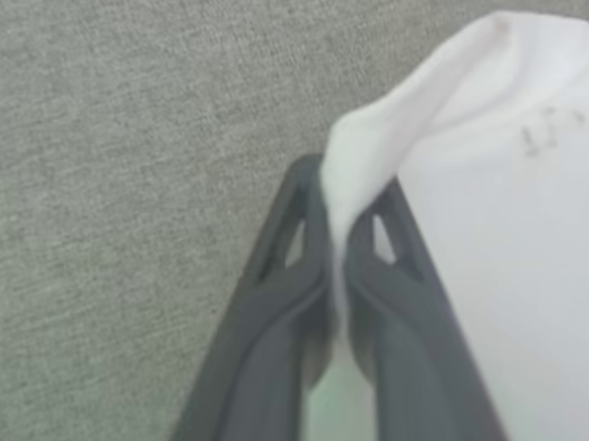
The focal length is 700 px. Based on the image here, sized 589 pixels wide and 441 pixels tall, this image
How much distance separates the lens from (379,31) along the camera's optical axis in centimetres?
19.0

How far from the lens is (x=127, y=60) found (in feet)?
0.621

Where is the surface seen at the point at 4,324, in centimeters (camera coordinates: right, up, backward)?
(-6.7, -2.3, -17.5)

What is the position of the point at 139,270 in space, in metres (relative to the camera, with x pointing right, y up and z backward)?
(-0.037, -0.011, -0.177)

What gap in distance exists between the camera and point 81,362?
17.3cm

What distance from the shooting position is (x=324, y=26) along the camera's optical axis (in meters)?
0.190

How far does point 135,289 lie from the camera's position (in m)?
0.176

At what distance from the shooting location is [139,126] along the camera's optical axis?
7.27 inches

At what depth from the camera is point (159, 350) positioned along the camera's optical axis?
17.3 centimetres

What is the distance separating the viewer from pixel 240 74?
0.188 m

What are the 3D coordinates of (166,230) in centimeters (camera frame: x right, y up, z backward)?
(-3.1, -0.2, -17.9)

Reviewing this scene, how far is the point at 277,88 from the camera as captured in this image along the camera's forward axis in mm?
186
